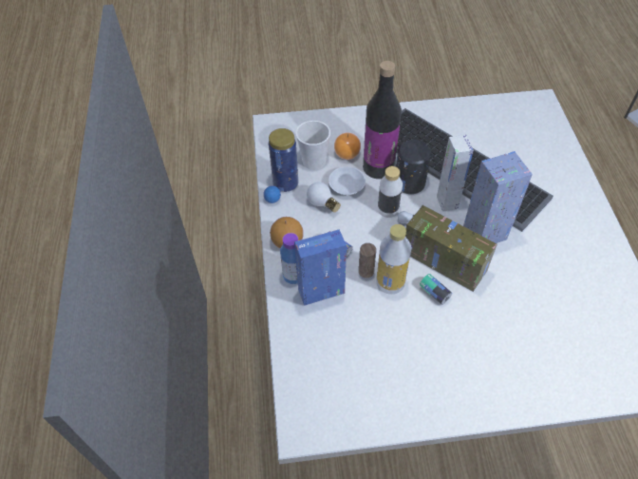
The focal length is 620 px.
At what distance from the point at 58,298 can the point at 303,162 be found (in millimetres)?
1313

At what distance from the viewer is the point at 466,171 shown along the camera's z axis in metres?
1.31

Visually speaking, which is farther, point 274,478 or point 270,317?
point 274,478

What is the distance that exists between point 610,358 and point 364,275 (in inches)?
19.99

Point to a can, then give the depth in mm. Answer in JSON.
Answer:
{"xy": [413, 165], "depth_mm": 1361}

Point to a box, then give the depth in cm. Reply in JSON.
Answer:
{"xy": [454, 172], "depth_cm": 130.6}

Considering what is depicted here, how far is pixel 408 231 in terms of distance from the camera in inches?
50.40

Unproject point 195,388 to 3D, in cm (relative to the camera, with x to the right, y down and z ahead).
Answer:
(-36.7, 44.0, 185.8)

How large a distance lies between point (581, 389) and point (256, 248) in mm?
1503

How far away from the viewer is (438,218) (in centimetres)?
127.6

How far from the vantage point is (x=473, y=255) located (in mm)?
1221

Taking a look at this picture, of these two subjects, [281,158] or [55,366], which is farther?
[281,158]

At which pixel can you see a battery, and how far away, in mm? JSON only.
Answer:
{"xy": [436, 289], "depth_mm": 1257}

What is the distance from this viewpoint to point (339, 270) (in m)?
1.21

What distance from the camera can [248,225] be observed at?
251.3 cm

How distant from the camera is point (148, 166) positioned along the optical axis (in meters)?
1.52

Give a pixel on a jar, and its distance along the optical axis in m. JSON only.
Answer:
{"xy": [283, 160], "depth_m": 1.360}

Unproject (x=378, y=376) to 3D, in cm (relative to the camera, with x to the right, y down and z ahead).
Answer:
(11.3, 26.0, 118.2)

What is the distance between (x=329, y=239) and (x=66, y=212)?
176.0 centimetres

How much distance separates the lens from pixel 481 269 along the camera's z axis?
4.015 ft

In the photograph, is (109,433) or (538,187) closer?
(109,433)
